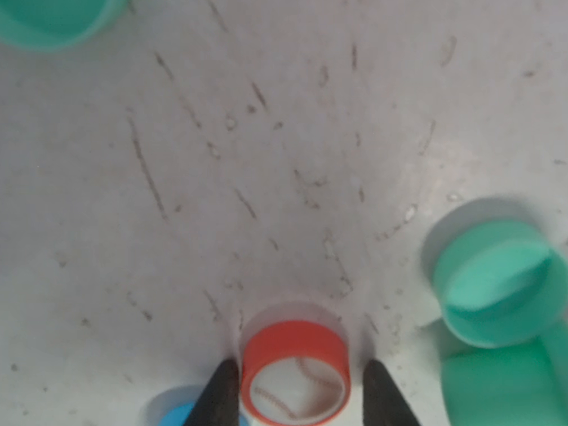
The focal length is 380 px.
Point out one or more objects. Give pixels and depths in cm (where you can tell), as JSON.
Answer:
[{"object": "red cap", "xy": [296, 337], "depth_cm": 8.8}, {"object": "blue cap", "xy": [167, 424]}, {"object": "tipped green stamp", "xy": [536, 390], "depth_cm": 7.8}]

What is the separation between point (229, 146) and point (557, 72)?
0.060m

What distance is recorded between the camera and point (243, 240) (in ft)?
0.267

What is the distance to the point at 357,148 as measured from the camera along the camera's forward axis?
0.070m

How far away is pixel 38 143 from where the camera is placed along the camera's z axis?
0.071m

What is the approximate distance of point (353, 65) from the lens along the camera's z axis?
6.2 cm

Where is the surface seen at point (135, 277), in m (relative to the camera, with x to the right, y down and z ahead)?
(-0.032, 0.013, 0.087)

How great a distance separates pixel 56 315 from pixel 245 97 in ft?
0.218

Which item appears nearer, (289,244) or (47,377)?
(289,244)

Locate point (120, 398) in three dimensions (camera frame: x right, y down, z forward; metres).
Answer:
(-0.042, 0.044, 0.107)

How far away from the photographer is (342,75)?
0.208ft

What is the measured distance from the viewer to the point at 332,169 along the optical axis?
0.238 ft

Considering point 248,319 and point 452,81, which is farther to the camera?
point 248,319

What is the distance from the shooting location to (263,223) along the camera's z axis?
79mm

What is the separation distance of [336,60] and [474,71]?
0.080ft

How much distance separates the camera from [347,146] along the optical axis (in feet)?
0.230

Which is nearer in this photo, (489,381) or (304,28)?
(304,28)

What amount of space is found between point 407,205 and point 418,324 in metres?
0.032
